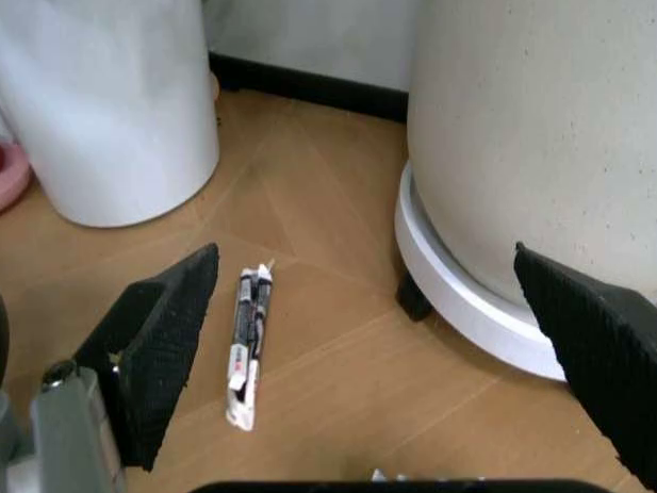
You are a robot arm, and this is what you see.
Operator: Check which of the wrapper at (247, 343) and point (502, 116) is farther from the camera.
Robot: wrapper at (247, 343)
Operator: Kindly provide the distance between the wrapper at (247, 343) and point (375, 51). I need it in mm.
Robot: 628
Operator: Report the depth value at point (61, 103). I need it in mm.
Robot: 516
